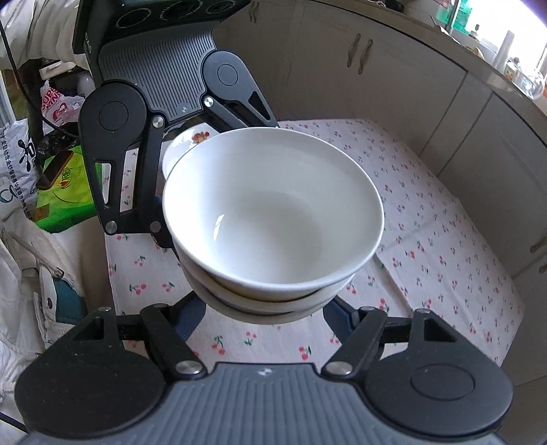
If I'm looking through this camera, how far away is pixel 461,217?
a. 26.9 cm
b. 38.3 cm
b
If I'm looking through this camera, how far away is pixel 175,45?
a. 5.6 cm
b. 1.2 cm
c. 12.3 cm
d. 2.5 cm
c
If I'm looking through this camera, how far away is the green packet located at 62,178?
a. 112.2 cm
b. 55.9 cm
b
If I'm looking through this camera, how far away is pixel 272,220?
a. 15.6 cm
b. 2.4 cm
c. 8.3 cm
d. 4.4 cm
a
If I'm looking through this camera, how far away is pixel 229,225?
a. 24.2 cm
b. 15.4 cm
b
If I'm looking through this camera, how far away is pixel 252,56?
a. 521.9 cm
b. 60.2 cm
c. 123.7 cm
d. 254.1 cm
c
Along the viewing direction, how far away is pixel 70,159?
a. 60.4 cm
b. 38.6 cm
a
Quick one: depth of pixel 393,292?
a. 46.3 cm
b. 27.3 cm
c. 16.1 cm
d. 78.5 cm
b
